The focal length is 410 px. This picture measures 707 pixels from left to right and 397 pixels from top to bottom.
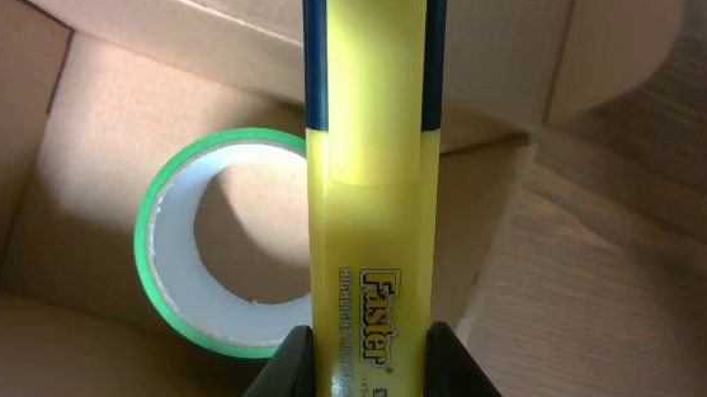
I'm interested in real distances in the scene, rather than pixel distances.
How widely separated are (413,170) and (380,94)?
1.5cm

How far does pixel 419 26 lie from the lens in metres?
0.069

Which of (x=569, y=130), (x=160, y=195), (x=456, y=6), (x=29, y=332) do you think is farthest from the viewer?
(x=569, y=130)

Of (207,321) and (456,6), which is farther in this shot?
(207,321)

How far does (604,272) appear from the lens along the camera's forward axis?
22.2 centimetres

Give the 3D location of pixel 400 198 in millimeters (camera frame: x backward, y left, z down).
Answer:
(-75, -9, 0)

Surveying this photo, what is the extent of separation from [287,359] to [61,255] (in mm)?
182

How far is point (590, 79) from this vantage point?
4.57 inches

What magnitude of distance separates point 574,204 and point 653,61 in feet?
0.290

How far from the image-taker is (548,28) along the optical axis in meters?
0.116

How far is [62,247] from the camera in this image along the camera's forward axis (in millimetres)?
202

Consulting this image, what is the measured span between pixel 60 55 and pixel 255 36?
0.135 meters

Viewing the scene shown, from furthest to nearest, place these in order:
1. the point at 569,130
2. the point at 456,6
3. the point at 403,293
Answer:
the point at 569,130 → the point at 456,6 → the point at 403,293

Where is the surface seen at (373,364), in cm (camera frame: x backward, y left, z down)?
(-8.2, -0.4, 3.4)

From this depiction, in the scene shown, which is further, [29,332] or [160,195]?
[29,332]

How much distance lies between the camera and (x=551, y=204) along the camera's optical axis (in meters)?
0.218

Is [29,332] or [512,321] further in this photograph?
[512,321]

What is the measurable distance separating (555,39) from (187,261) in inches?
6.73

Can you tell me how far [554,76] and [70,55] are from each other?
0.211 m

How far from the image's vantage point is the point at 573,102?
0.115 meters

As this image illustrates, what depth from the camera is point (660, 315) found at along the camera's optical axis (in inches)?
8.85

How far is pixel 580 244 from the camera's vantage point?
22.0cm

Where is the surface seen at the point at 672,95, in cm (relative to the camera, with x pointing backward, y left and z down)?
(-21.9, -17.4, -5.6)
